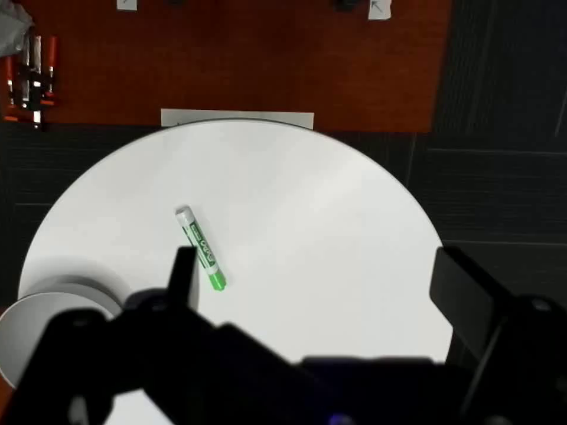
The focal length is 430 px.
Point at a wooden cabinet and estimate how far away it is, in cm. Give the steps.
Location: (230, 59)
Opposite edges: (58, 66), (442, 66)
Size in the image = 442 − 58 = 384 px
Real size ≈ 105.7 cm
Depth = focal length × real size / size in the image = 430 × 105.7 / 384 = 118.4 cm
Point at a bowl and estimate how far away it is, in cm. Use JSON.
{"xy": [22, 331], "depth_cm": 57.9}
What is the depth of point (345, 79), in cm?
120.7
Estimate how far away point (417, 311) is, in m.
0.602
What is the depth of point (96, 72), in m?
1.194
